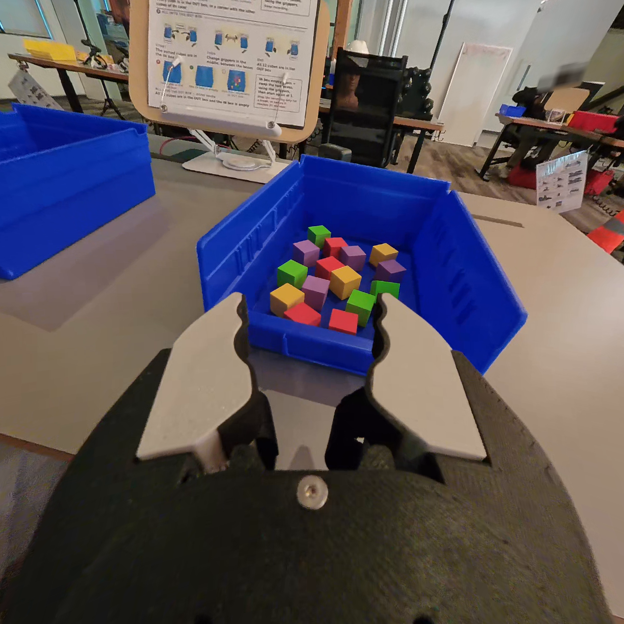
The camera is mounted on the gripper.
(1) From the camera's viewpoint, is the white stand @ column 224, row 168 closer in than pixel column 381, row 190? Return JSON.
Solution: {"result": false}
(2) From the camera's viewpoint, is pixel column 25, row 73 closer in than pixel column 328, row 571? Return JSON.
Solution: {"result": false}
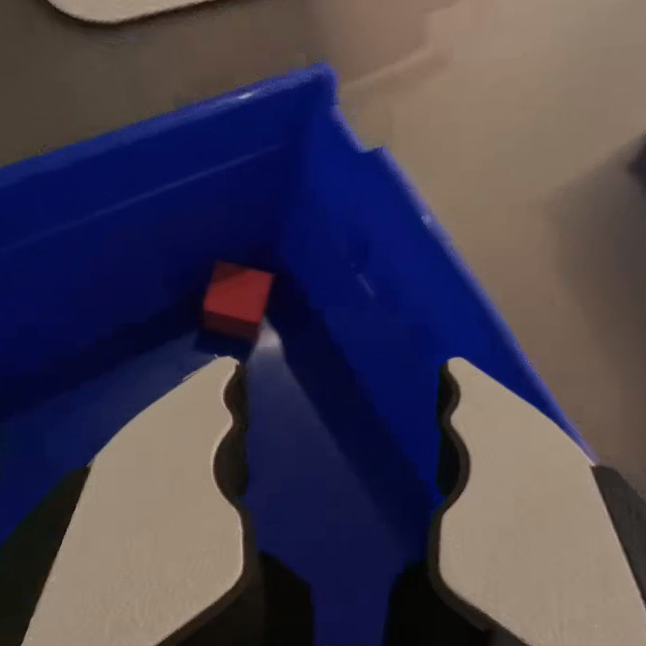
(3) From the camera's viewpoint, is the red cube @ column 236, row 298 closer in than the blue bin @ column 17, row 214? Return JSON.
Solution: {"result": false}
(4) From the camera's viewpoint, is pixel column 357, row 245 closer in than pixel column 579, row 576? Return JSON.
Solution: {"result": false}
